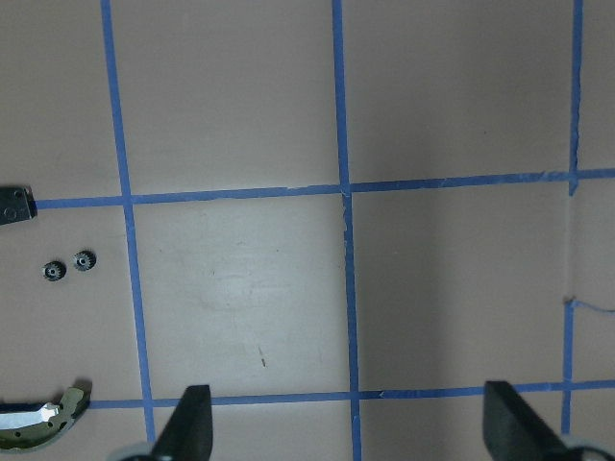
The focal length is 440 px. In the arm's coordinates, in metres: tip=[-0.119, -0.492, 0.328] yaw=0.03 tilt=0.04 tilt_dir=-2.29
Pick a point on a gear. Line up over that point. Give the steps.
Gear: at (54, 271)
Going straight down, the gripper lands at: (329, 243)
Offset right in the image ≈ -0.307 m
Offset up in the image ≈ -0.029 m
Image right, in the arm's axes = (cos(yaw), sin(yaw)) = (cos(0.03), sin(0.03)) = (1.000, 0.030)
Image up, in the arm's axes = (-sin(yaw), cos(yaw)) = (-0.030, 1.000)
Move = offset right × image right + offset up × image up = -0.307 × (1.000, 0.030) + (-0.029) × (-0.030, 1.000) = (-0.306, -0.038) m
Goal = tip + move = (-0.119, -0.492) + (-0.306, -0.038) = (-0.425, -0.530) m
Length of the move = √((-0.306)² + (-0.038)²) = 0.308 m
Lined up to begin with (within 0.02 m)? 0.308 ≥ 0.02, so no
